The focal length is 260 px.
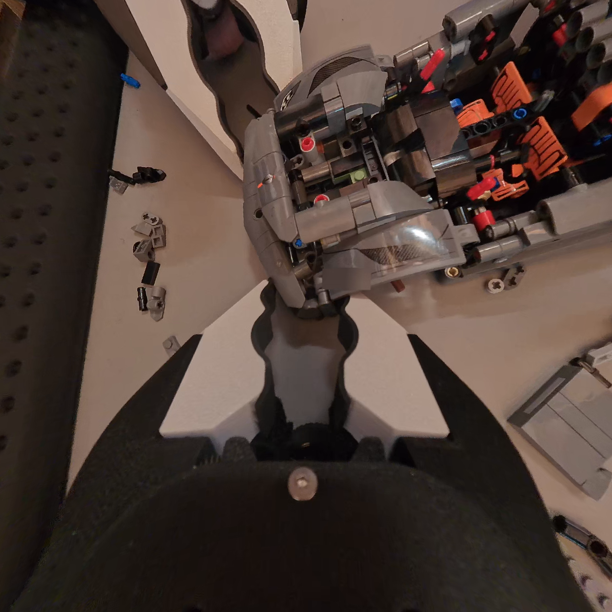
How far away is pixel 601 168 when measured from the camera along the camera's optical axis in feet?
0.337

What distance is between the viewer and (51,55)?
0.687 ft

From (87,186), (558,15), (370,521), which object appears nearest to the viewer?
(370,521)

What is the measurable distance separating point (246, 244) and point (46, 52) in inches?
9.63

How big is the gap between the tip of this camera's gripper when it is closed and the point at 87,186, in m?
0.182

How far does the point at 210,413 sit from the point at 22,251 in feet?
0.697

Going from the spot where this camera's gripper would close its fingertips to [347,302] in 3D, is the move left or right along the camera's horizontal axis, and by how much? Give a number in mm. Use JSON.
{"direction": "right", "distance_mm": 18}

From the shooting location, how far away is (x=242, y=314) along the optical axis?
0.336 ft

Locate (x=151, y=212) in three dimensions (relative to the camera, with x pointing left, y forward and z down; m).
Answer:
(0.114, 0.190, -0.069)

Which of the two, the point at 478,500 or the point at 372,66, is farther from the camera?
the point at 372,66

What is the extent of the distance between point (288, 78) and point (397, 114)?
6.9 cm

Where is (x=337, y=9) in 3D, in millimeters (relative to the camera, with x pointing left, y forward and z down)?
(-24, 196, -226)

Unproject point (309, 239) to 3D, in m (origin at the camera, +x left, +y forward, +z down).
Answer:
(-0.002, 0.110, -0.028)

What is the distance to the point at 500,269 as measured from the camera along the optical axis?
141 mm

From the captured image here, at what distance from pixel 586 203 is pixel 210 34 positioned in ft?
0.783

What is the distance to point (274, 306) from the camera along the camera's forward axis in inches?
4.95

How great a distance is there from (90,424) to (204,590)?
181 millimetres

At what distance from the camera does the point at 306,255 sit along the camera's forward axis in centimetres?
11.9

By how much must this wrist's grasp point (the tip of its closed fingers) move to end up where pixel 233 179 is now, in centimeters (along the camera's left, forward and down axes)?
(5.3, 3.1, -7.5)

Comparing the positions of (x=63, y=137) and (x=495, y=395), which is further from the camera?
(x=63, y=137)

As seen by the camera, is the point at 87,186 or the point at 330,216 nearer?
the point at 330,216

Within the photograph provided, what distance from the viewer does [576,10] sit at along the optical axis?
0.334 feet

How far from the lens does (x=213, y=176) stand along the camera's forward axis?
0.614 ft

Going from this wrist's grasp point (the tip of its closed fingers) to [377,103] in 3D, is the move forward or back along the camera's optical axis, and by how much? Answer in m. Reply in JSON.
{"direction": "back", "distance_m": 0.035}

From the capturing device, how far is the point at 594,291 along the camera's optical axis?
13.1 cm

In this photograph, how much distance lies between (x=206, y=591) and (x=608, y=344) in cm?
18.1

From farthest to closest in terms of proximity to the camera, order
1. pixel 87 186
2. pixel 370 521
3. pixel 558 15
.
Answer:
pixel 87 186 → pixel 558 15 → pixel 370 521
